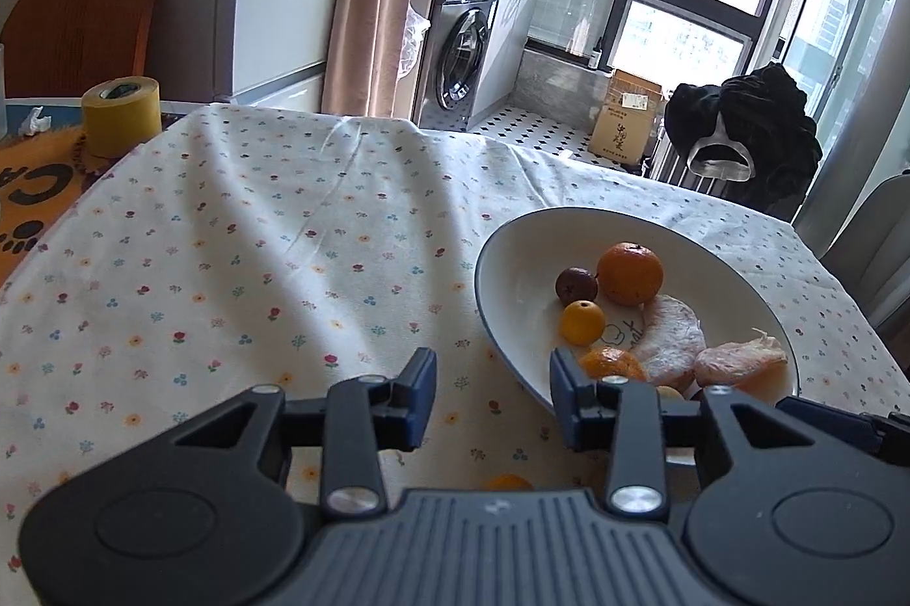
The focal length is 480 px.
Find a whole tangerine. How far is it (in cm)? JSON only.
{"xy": [628, 269], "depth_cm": 30.2}
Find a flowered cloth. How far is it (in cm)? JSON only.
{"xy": [296, 251], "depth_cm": 28.5}
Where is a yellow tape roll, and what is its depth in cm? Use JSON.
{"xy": [118, 110], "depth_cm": 30.9}
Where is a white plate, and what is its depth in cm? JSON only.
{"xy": [523, 257], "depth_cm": 30.1}
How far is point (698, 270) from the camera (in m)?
0.331
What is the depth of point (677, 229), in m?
0.446
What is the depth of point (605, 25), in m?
2.590
